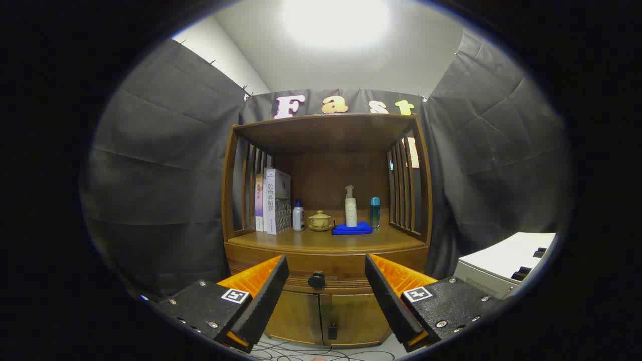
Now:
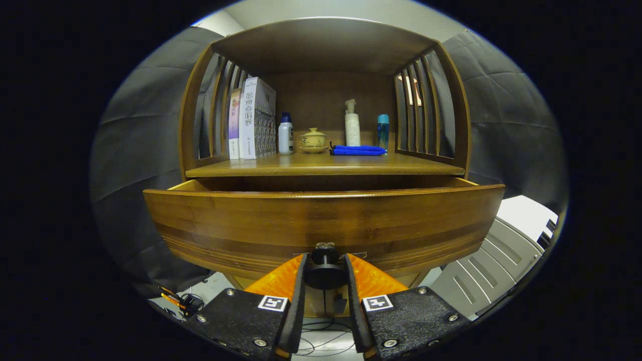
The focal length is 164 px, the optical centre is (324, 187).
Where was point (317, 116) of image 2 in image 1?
[324, 196]
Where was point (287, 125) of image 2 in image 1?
[299, 209]
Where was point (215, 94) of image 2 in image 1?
[244, 176]
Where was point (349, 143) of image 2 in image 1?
[347, 222]
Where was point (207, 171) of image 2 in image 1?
[241, 243]
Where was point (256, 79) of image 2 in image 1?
[274, 171]
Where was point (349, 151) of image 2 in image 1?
[344, 231]
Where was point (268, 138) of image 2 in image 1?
[285, 217]
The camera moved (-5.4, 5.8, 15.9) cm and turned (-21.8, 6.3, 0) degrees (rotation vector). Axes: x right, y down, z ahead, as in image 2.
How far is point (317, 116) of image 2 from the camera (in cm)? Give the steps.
In image 1: (324, 196)
Lens distortion: too large to triangulate
Depth by eye ≈ 51.6 cm
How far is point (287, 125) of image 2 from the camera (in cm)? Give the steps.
In image 1: (299, 209)
Lens distortion: too large to triangulate
Depth by eye ≈ 41.0 cm
